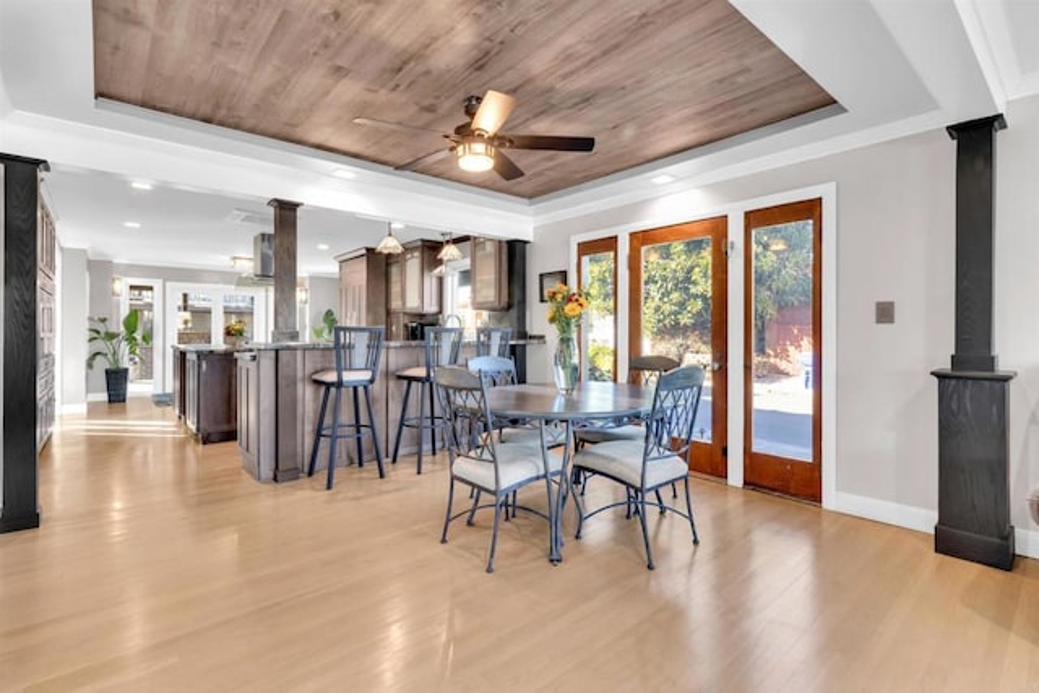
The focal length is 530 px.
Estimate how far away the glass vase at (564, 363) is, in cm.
315.0
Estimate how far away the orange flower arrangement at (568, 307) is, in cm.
308.4
